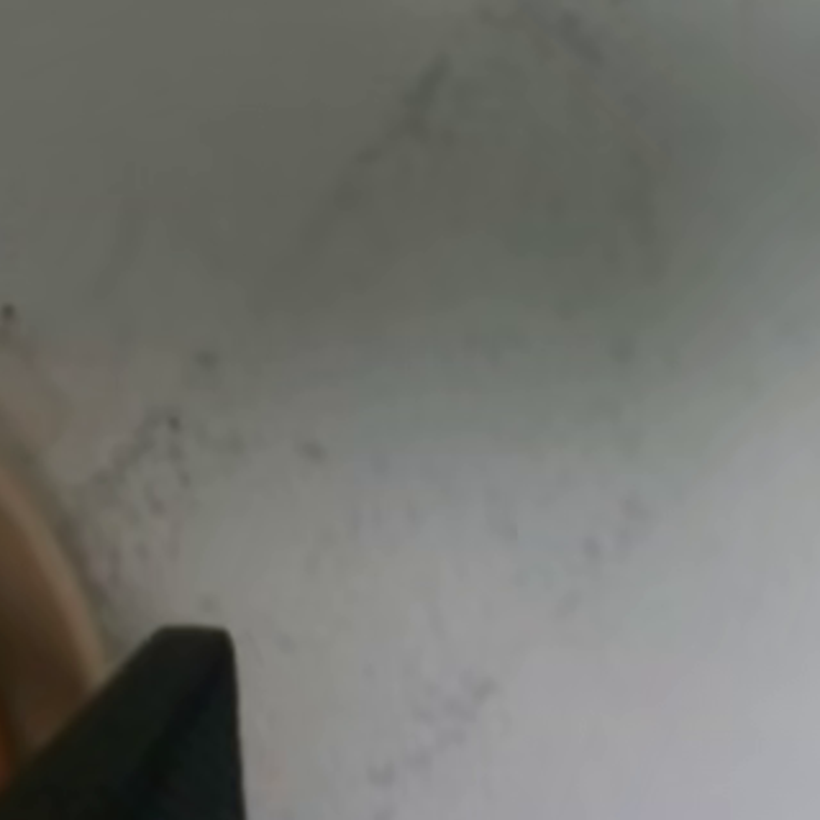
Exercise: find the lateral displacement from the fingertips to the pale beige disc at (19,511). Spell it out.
Left: three inches

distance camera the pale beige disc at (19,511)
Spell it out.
Eight inches

